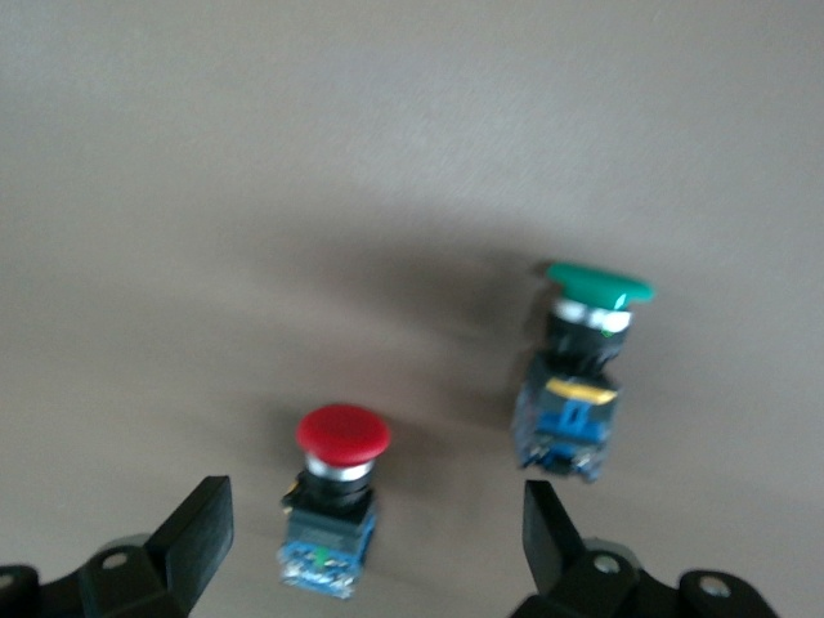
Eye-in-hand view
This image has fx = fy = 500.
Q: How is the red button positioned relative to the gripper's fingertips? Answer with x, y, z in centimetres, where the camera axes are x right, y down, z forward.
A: (-1.9, -0.8, 4.5)
